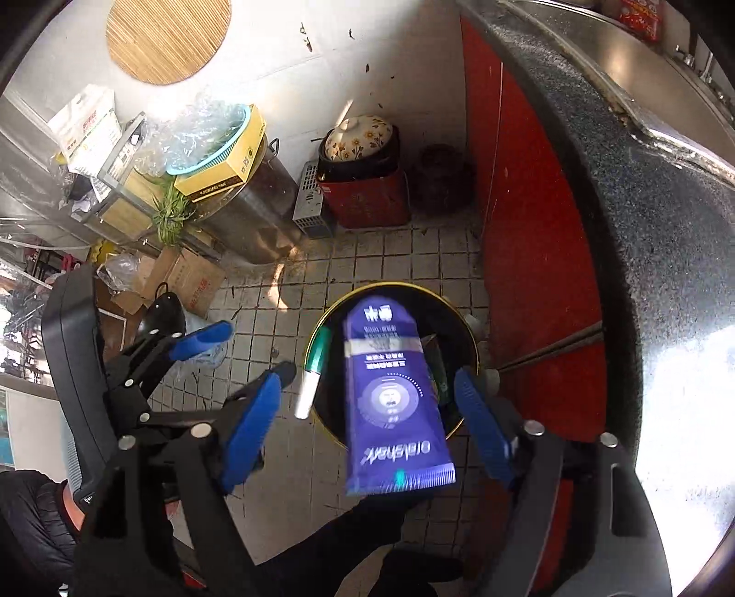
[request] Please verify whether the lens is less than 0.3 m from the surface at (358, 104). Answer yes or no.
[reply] no
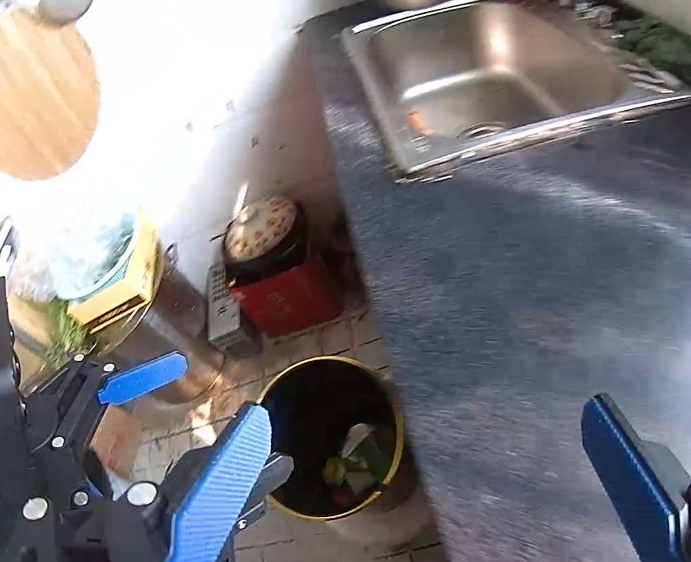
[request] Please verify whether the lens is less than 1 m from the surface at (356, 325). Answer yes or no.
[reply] no
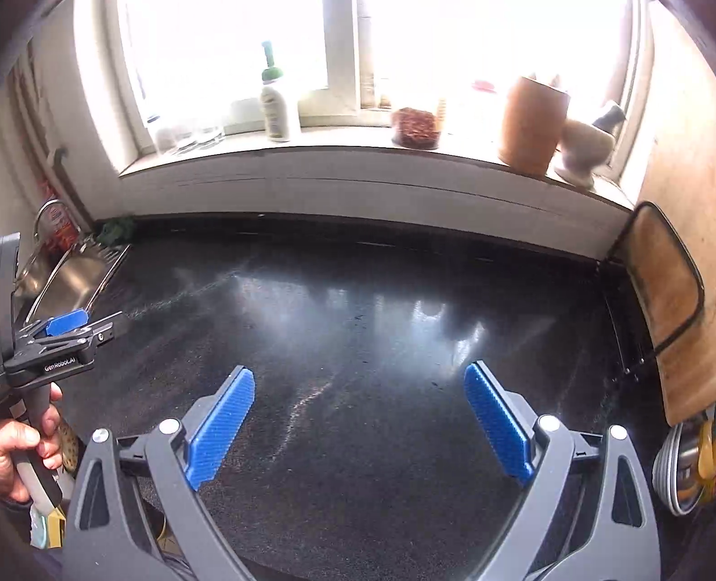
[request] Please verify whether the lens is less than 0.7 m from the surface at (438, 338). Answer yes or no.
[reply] yes
